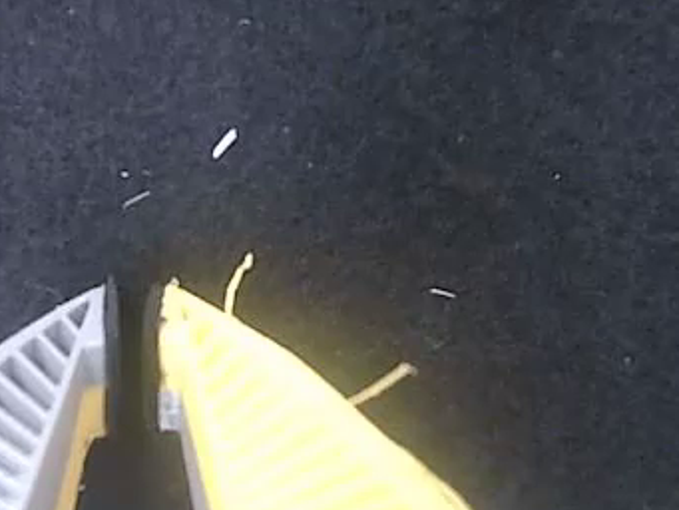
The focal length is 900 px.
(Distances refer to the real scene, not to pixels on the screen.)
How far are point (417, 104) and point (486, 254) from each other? roughly 2.7 centimeters
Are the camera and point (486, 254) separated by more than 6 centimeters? yes
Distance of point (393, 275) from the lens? roughly 14.7 centimeters
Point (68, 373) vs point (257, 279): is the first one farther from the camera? no
